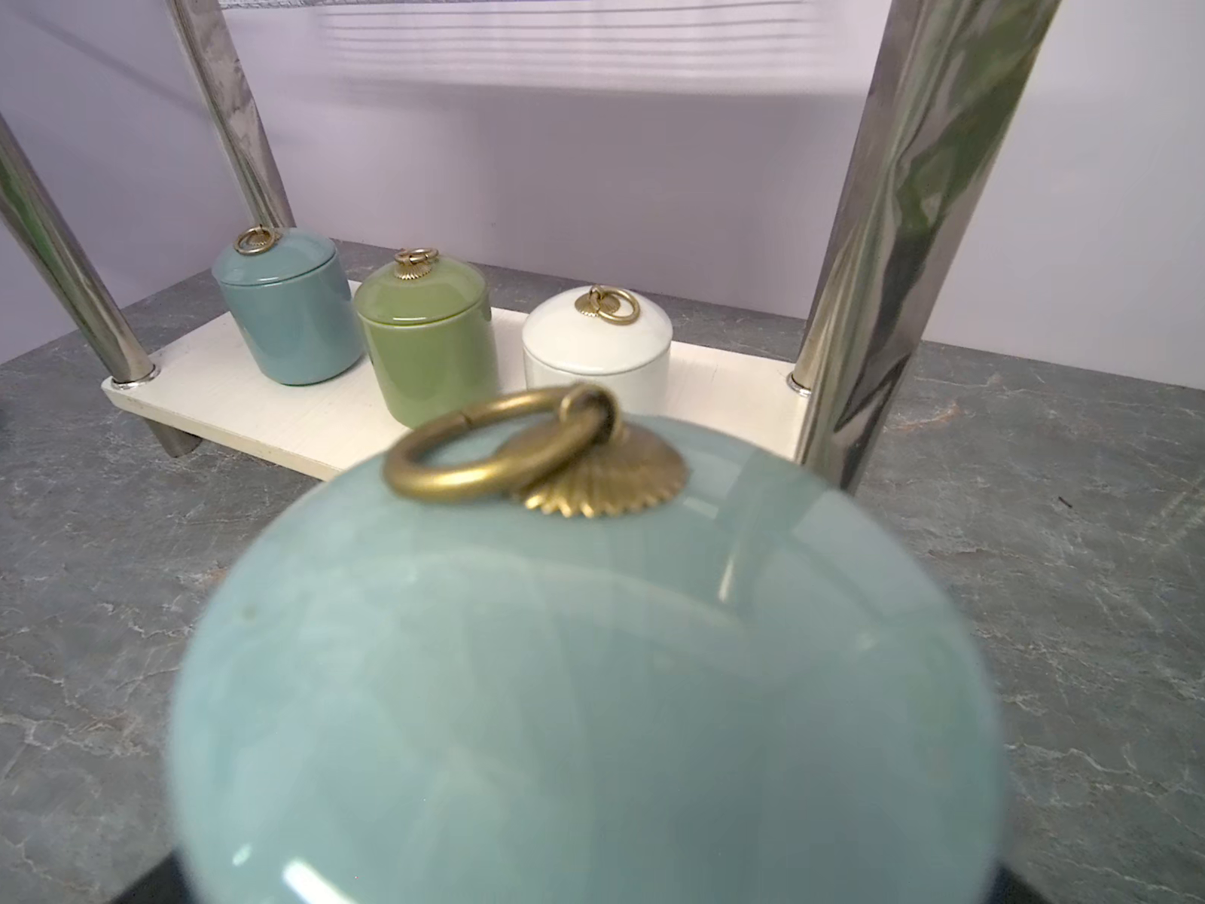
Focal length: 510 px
[request] the pale blue canister at (280, 277), width
[reply] 7.3 cm
[request] How far apart, point to point, are the pale blue canister at (280, 277) and the white canister at (596, 334)?
[reply] 21.2 cm
[request] From where this photo was taken, how far away is the pale blue canister at (280, 277)?
[reply] 31.2 cm
[request] In terms of depth, which comes first from the camera: the green canister at (421, 303) or the white canister at (596, 334)?
[reply] the white canister
